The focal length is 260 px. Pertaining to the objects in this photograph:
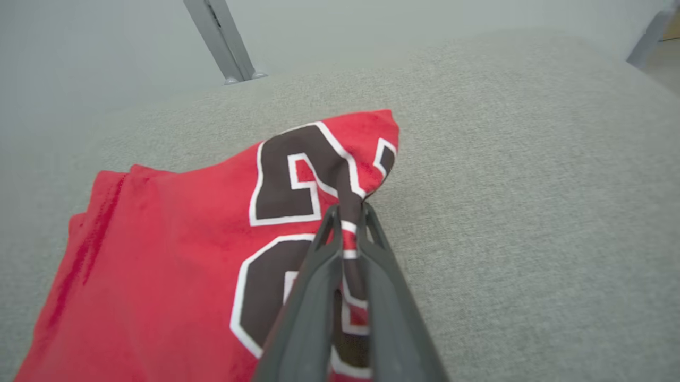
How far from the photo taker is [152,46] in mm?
534

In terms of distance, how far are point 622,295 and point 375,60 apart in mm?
290

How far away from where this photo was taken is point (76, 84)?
576 millimetres

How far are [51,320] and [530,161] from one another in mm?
313

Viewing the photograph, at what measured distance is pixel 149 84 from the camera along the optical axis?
59.7 cm

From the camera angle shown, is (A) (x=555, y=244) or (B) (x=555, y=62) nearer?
(A) (x=555, y=244)

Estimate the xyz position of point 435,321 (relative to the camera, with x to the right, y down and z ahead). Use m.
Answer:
(0.050, 0.068, 0.136)

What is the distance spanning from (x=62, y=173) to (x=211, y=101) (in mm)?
167

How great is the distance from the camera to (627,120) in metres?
0.198

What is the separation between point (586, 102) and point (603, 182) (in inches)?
3.59

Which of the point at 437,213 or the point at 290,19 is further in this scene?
the point at 290,19

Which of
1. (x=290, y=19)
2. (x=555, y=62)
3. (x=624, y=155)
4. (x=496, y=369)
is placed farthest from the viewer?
(x=290, y=19)

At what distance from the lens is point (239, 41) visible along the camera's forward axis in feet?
1.793

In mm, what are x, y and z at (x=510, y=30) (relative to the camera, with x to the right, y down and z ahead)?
(220, -208, 332)

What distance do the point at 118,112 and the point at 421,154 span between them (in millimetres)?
375

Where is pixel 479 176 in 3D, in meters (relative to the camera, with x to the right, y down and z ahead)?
(0.097, -0.010, 0.182)

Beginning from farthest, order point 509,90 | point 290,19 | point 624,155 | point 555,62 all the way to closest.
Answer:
point 290,19, point 555,62, point 509,90, point 624,155

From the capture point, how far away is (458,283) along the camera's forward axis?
14.5cm

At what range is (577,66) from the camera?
9.88 inches

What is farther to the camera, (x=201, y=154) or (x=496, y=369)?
(x=201, y=154)

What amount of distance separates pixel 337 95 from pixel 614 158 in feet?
0.746

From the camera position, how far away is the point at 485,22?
1.802ft

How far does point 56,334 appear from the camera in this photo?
0.132 m
